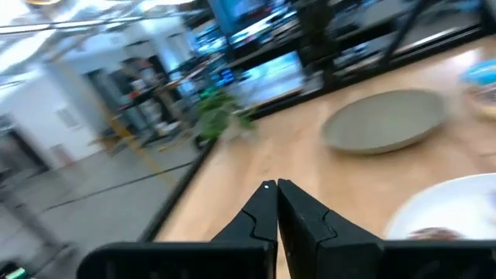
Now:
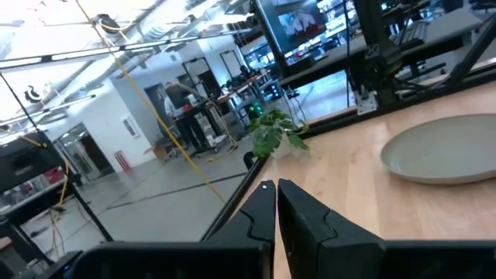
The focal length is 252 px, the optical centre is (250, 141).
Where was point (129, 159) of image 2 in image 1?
[72, 152]
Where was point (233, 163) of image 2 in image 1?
[187, 150]
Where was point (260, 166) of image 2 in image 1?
[208, 149]
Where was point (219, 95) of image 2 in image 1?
[168, 81]
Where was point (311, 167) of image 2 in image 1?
[259, 146]
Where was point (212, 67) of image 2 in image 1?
[160, 51]
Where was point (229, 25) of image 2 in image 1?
[176, 6]
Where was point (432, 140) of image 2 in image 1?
[365, 115]
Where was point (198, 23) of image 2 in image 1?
[140, 2]
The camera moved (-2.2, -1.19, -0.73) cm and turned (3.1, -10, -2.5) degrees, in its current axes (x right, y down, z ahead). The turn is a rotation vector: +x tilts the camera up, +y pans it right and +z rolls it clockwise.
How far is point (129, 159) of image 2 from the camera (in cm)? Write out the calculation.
In image 1: (72, 152)
Lens distortion: small
With the camera's turn undone = (72, 152) rotated by (-3.1, 10, 2.5) degrees = (130, 158)
Disparity in x = 130 − 129 = 1 px, too small to triangulate
Depth by eye ≈ 543.0 cm
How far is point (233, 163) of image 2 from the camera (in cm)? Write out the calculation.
In image 1: (187, 150)
Lens distortion: small
With the camera's turn undone = (187, 150) rotated by (-3.1, 10, 2.5) degrees = (231, 162)
Disparity in x = 231 − 233 = -2 px, too small to triangulate
Depth by eye ≈ 367.6 cm
